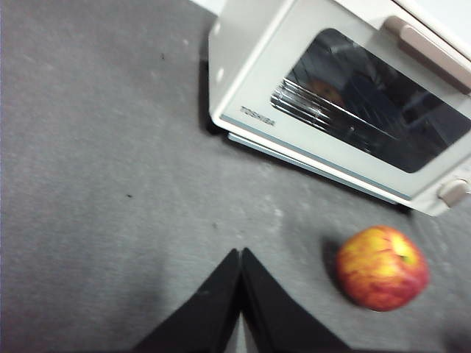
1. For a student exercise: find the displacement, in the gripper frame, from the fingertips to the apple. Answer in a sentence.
The gripper-frame move from the fingertips to the apple is 11.8 cm to the right, 10.1 cm down and 13.3 cm forward.
